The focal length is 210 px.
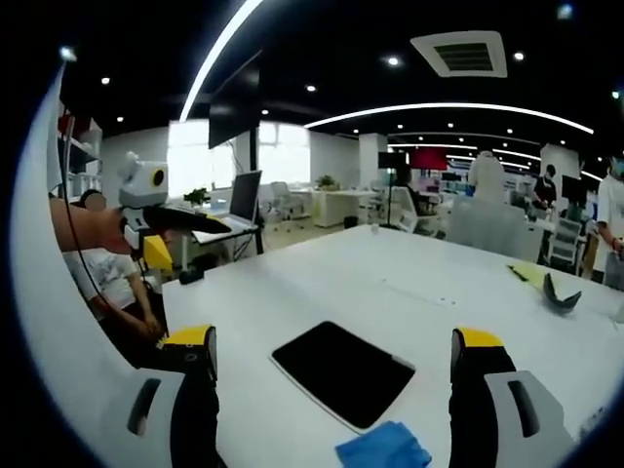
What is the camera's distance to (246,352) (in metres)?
0.342

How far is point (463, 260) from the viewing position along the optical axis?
732 millimetres

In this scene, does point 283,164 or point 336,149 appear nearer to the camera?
point 283,164

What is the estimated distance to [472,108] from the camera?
122.14 inches

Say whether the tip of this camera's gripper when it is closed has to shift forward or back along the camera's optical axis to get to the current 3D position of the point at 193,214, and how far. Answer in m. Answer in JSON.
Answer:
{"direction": "forward", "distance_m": 0.148}

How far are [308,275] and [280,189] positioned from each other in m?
3.958

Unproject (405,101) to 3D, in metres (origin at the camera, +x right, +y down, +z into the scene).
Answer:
(1.687, -2.897, 3.369)

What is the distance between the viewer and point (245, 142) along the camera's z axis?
4.439 m

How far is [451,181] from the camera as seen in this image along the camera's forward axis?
5992 mm

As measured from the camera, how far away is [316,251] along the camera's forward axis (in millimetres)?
892

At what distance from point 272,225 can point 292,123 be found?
3.095m

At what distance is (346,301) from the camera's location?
0.521 m

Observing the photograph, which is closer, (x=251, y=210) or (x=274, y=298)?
(x=274, y=298)

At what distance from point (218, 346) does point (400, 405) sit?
0.360 metres

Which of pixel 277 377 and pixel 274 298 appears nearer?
pixel 277 377

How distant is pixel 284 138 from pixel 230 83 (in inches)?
189.35

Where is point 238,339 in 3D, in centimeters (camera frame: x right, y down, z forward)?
(-18.5, 21.4, 37.6)

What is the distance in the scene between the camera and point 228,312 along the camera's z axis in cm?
46.4

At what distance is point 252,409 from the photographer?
221 mm

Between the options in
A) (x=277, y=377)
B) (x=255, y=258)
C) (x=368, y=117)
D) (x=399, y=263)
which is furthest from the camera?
(x=368, y=117)

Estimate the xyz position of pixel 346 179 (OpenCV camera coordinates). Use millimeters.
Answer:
(736, -2007, 6663)

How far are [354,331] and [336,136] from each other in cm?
680.1

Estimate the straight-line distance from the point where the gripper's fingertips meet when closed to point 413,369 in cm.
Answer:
27.8

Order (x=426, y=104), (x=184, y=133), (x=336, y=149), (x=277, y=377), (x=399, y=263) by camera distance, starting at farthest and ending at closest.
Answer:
(x=336, y=149) > (x=184, y=133) > (x=426, y=104) > (x=399, y=263) > (x=277, y=377)

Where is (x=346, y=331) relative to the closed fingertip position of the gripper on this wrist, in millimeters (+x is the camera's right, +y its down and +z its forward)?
(35, 139, 275)

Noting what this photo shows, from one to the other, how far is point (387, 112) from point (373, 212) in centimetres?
270.1

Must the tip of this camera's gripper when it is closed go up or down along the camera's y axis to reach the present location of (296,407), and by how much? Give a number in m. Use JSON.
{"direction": "down", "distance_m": 0.200}
